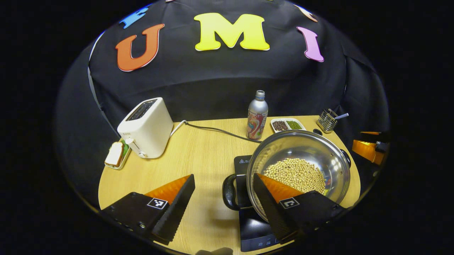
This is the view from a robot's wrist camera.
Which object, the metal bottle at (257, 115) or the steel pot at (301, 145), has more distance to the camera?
The metal bottle
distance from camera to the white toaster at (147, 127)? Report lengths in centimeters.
About 26.8 cm
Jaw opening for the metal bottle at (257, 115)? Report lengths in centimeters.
About 5.7 cm
